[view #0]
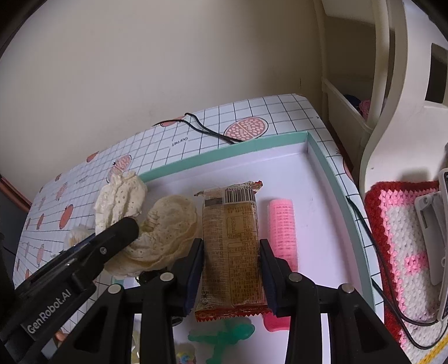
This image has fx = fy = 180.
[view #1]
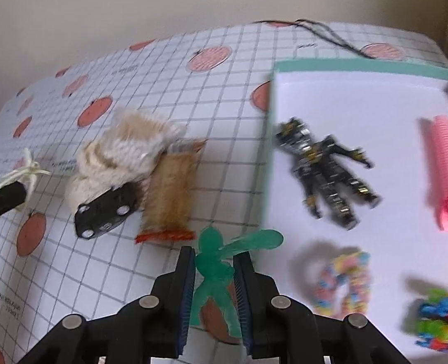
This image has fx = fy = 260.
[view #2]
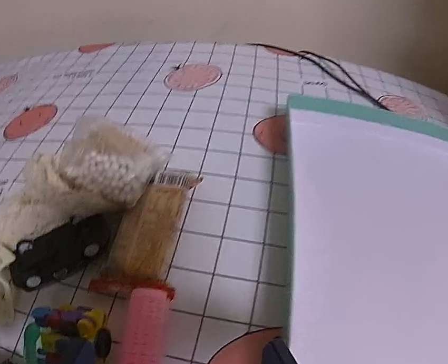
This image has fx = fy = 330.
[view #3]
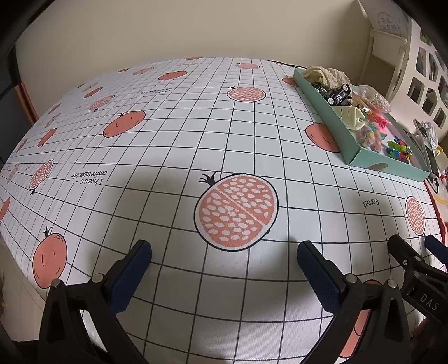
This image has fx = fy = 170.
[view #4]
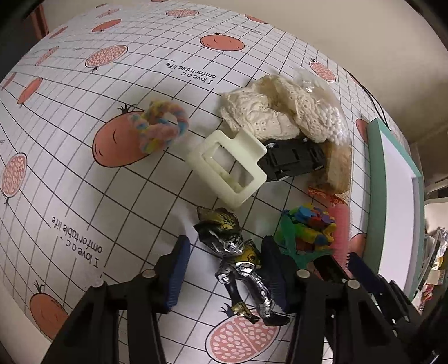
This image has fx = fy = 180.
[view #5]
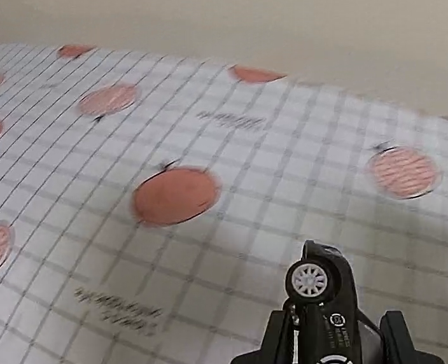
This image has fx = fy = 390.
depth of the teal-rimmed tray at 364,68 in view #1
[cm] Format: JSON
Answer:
{"estimate_cm": 22.8}
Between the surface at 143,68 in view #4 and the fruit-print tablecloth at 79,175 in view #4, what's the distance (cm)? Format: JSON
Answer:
{"estimate_cm": 14.8}
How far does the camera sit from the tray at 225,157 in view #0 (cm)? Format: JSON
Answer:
{"estimate_cm": 20.8}
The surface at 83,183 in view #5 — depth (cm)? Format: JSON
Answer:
{"estimate_cm": 32.9}
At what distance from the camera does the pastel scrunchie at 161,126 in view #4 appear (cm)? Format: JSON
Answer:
{"estimate_cm": 11.9}
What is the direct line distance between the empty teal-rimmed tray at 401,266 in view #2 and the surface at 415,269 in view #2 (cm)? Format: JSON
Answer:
{"estimate_cm": 1.2}
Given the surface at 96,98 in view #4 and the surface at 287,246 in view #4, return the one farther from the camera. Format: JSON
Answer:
{"estimate": "surface at 96,98 in view #4"}
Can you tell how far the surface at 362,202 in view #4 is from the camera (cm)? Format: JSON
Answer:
{"estimate_cm": 18.2}
